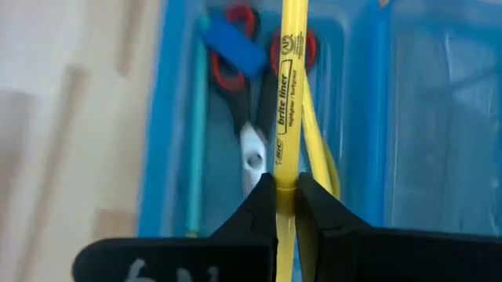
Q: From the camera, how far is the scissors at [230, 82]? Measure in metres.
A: 0.178 m
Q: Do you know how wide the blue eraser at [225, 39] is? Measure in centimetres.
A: 2.2 cm
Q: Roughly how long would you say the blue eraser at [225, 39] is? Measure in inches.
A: 1.9 in
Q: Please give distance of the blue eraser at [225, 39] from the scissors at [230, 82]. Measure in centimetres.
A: 3.0 cm
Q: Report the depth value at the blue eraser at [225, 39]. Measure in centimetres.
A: 17.7 cm
